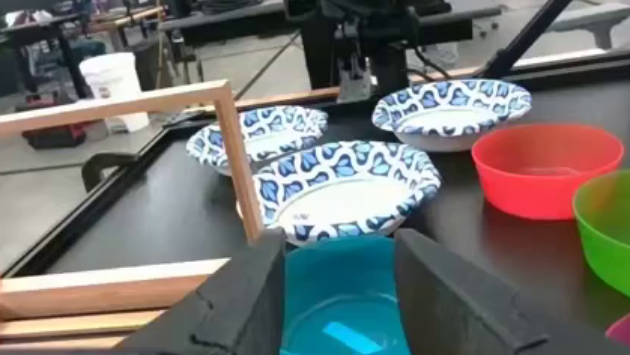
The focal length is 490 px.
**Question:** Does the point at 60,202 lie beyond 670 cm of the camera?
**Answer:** no

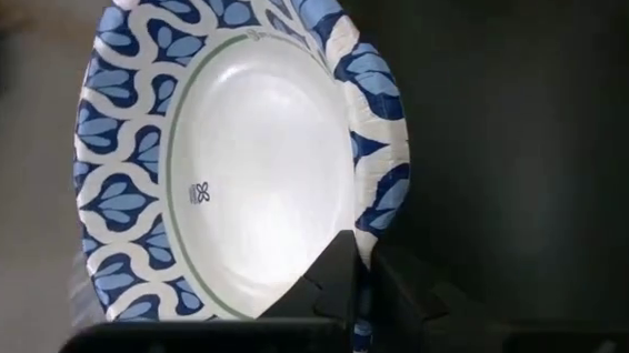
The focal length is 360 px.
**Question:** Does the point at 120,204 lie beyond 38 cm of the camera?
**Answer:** no

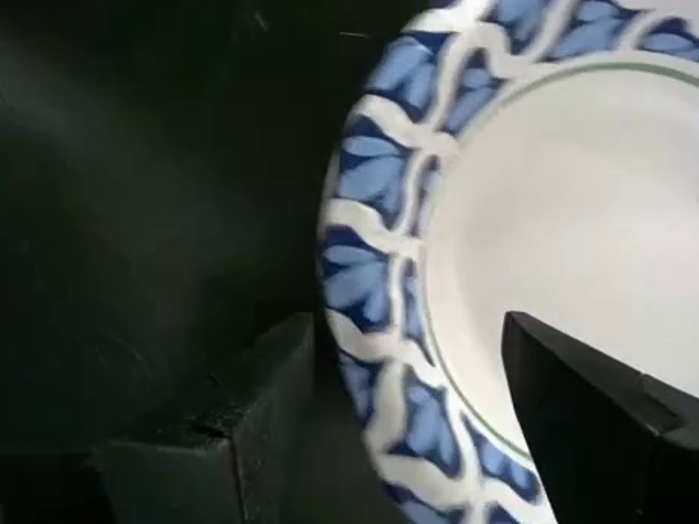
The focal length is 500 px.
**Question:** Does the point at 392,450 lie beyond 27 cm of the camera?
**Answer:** no

